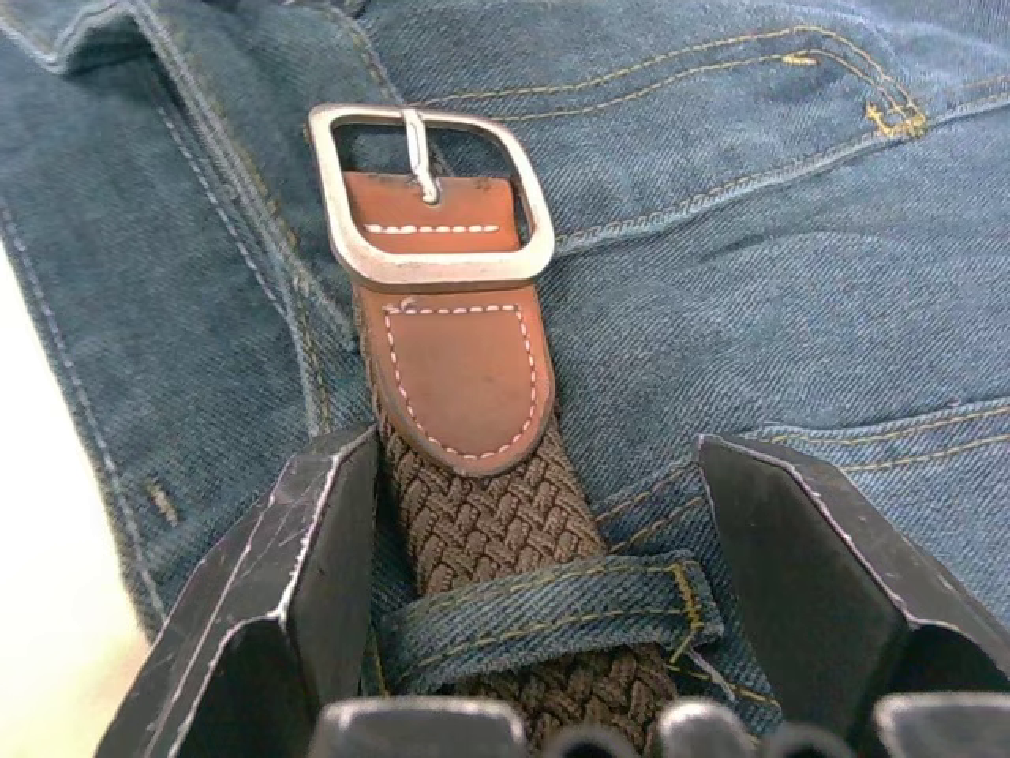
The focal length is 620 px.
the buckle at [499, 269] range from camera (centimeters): 11.4
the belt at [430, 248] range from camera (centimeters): 11.2
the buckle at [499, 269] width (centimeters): 4.3
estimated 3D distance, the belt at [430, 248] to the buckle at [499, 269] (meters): 0.013
